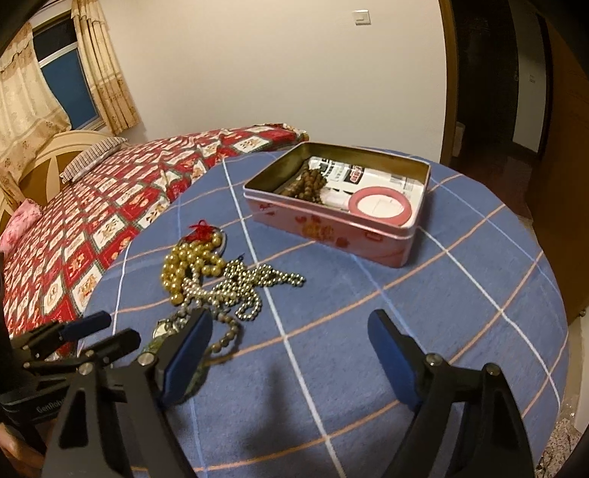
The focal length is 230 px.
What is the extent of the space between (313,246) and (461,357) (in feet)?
0.585

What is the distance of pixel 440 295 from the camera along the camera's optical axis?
171 millimetres

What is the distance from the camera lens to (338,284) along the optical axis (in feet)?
0.661

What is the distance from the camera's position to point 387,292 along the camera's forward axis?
0.186 meters

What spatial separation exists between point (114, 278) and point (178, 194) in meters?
0.208

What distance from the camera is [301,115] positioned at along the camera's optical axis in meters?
1.400

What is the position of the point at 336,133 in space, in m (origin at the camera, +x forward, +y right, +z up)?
(1.379, 0.274, 0.687)

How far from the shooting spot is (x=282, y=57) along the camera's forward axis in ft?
3.724

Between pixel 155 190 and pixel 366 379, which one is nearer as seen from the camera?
pixel 366 379

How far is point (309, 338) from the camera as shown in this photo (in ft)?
0.554

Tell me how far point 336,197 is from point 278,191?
0.083 metres

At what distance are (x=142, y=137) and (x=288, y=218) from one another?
2361 mm

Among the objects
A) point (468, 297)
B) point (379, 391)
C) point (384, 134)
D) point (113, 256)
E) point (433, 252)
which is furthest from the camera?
point (384, 134)

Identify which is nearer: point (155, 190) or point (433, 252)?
point (433, 252)

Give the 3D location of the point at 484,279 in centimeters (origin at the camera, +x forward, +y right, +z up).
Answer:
(16.7, 18.5, -3.6)

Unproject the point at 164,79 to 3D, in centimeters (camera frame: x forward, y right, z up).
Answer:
(160.6, -124.9, 160.0)

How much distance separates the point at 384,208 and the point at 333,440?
246 millimetres

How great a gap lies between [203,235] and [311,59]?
1364mm

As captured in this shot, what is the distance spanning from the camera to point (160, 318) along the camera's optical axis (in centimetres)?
20.0

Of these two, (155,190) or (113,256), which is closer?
(113,256)

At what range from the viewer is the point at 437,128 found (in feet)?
3.322

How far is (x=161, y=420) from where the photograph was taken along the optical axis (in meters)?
0.041

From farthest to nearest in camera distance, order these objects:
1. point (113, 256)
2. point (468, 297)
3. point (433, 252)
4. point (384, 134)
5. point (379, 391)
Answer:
1. point (384, 134)
2. point (113, 256)
3. point (433, 252)
4. point (468, 297)
5. point (379, 391)
